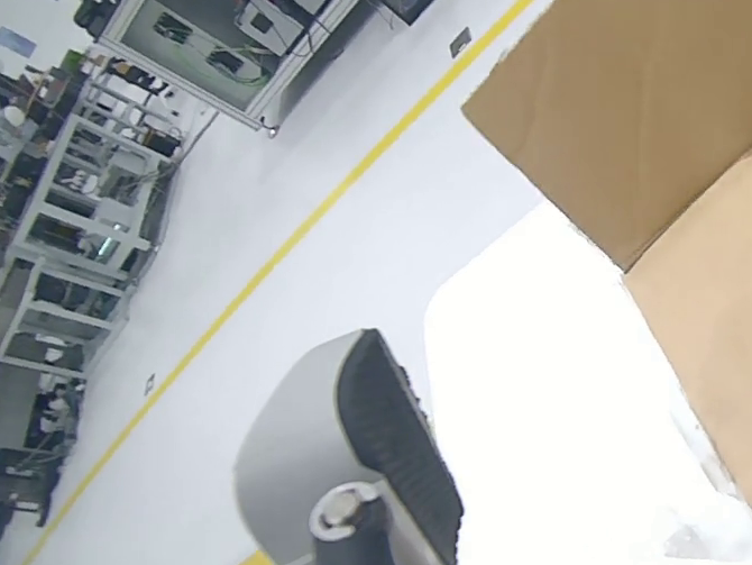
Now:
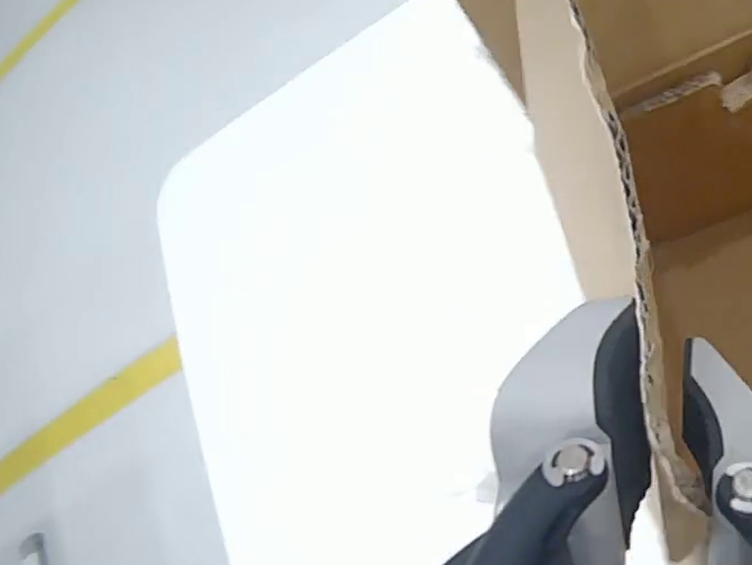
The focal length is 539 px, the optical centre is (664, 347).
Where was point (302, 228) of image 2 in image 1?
[529, 329]
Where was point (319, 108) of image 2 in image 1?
[543, 235]
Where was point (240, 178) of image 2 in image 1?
[484, 294]
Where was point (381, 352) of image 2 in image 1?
[589, 426]
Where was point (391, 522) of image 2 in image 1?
out of view
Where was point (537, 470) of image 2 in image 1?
moved
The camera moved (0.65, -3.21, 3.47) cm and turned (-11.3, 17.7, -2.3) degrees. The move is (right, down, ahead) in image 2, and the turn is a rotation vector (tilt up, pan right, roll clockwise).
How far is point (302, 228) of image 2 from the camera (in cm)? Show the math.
In image 1: (529, 329)
Lens distortion: too large to triangulate
Depth by eye ≈ 45.5 cm
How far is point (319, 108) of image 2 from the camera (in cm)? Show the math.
In image 1: (543, 235)
Lens distortion: too large to triangulate
Depth by eye ≈ 46.5 cm
